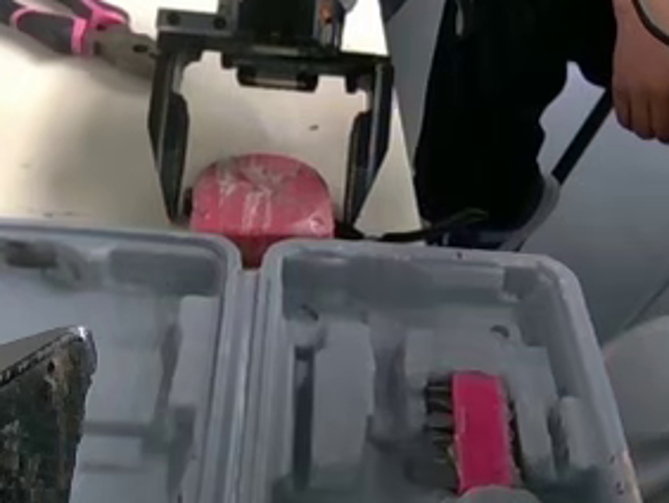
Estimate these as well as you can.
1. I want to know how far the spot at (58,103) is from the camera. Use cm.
45.1 centimetres.
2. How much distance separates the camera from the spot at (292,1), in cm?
35.8 centimetres.
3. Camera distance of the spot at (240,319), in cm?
32.2 centimetres.
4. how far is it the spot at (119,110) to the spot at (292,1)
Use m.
0.129 metres.
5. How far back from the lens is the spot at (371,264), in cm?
35.0 centimetres.
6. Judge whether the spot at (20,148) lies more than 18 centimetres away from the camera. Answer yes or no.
Yes.
